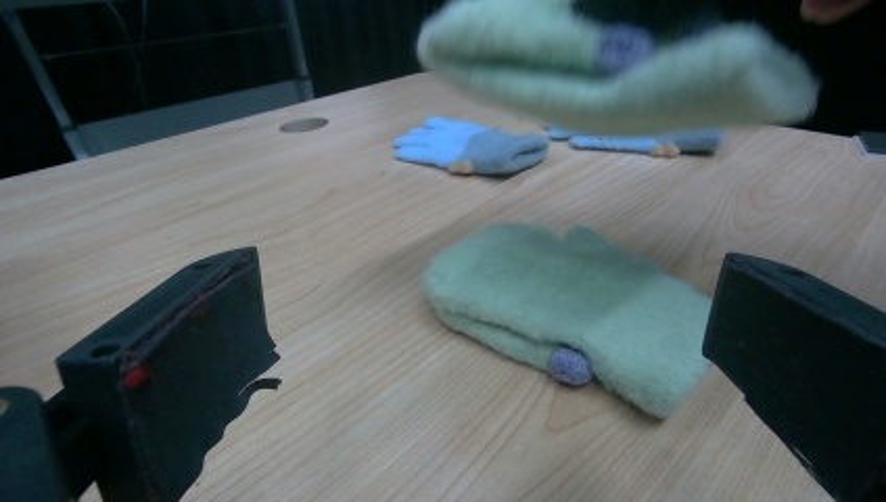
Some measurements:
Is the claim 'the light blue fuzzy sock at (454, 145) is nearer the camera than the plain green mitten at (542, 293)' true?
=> no
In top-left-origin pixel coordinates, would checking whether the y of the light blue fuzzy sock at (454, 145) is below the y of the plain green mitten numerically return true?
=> yes
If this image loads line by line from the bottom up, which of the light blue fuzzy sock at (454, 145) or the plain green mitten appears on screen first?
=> the plain green mitten
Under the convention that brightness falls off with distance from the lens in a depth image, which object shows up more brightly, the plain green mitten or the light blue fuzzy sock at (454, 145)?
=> the plain green mitten
